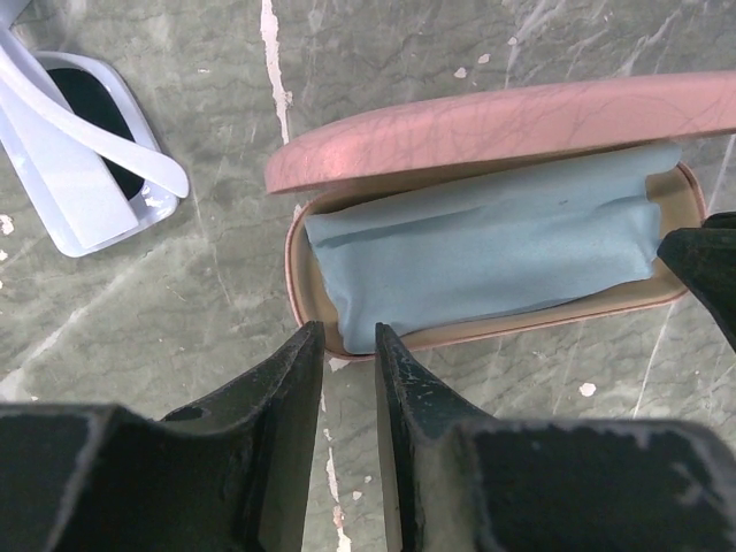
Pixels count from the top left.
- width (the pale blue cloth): 2.1 in.
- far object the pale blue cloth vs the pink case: The pale blue cloth.
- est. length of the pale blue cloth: 5.2 in.
